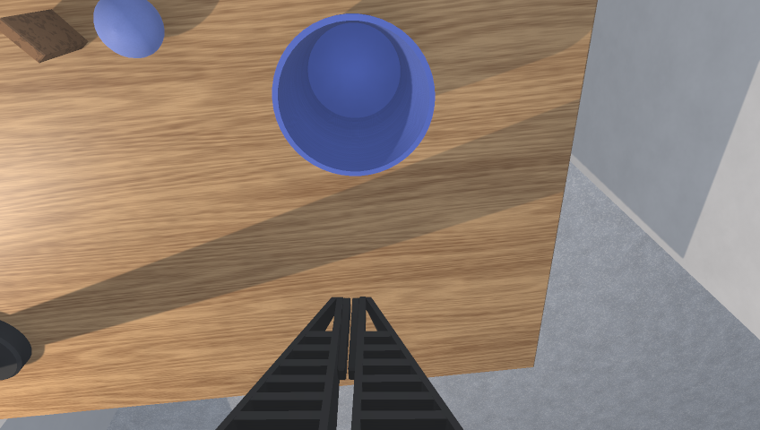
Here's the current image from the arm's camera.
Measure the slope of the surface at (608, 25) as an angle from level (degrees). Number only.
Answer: 90
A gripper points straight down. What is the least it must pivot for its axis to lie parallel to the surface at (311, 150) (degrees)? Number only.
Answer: 6
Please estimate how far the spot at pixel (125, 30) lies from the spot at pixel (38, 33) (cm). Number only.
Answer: 5.9
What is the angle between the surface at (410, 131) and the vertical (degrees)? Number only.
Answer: 6
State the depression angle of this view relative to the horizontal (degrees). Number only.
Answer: 58
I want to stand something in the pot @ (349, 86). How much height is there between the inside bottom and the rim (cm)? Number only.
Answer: 8.2
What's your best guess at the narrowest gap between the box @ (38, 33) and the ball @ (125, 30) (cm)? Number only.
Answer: 2.5
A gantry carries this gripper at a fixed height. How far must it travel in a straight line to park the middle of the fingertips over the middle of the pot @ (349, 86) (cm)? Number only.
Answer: 1.2
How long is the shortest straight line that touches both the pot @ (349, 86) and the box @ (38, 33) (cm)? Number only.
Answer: 15.3
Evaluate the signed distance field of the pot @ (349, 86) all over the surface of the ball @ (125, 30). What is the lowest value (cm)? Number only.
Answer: 9.5
